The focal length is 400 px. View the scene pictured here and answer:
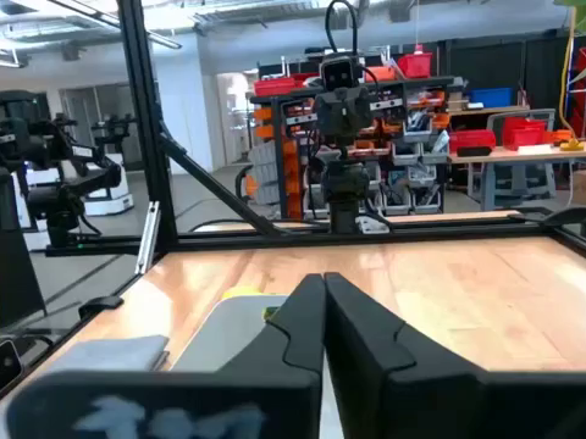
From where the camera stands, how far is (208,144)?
183.98 inches

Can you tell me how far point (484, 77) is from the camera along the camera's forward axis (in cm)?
352.0

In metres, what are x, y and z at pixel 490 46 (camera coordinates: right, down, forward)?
(1.714, -1.503, 3.475)

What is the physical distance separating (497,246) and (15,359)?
69.9cm

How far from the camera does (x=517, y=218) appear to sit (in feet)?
2.459

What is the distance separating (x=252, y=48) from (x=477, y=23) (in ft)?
7.645

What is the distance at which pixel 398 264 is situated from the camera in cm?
63.8

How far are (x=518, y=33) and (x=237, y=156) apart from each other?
3125 millimetres

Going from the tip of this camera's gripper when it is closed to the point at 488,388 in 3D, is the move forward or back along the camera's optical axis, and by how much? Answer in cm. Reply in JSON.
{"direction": "back", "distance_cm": 7.5}

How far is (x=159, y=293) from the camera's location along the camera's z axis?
598 mm

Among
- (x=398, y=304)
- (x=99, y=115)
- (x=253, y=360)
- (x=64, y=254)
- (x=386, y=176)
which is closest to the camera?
(x=253, y=360)

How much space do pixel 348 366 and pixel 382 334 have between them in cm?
1.3

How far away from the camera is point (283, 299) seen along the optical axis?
384mm

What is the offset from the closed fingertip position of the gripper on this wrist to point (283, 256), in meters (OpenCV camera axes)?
(-0.025, 0.048, 0.606)

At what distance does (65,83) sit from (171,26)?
4.446 ft

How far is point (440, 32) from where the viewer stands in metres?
3.776

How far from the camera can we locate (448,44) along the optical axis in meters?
3.528

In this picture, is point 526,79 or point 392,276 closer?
point 392,276

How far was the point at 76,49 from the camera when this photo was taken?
4.313 m

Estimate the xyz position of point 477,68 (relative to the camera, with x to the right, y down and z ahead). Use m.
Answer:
(1.626, -1.327, 3.515)

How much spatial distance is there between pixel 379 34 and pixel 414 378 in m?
4.367

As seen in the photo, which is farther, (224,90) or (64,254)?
(224,90)

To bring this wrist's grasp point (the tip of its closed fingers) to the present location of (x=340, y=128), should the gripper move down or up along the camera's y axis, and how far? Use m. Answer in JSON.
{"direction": "up", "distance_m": 0.148}

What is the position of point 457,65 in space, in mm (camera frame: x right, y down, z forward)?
(1452, -1368, 3536)

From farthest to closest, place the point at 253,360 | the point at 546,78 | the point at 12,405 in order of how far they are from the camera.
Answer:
the point at 546,78 > the point at 253,360 > the point at 12,405

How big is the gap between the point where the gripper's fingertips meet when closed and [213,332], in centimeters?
27.0

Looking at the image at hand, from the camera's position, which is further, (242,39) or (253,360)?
(242,39)
